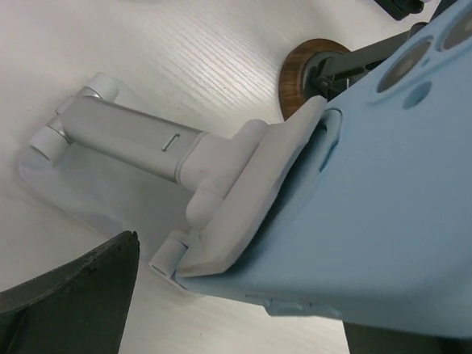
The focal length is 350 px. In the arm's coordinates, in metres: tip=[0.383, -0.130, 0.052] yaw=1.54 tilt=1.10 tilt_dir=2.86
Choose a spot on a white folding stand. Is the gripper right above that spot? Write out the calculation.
White folding stand: at (132, 133)
Where the gripper would land: (197, 241)
Error right in the picture ≈ -0.045 m
Error up in the picture ≈ 0.037 m
Picture right, in the arm's axes = (cos(yaw), sin(yaw)) = (cos(1.54), sin(1.54)) = (0.031, 1.000)
Picture up, in the arm's axes = (-sin(yaw), cos(yaw)) = (-1.000, 0.031)
Move = error right · picture right + error up · picture up = -0.045 · (0.031, 1.000) + 0.037 · (-1.000, 0.031) = (-0.038, -0.044) m
New position = tip + move = (0.383, -0.130) + (-0.038, -0.044) = (0.345, -0.174) m
Length of the move = √((-0.038)² + (-0.044)²) = 0.058 m
Lined up (within 0.02 m)? 0.058 ≥ 0.02, so no
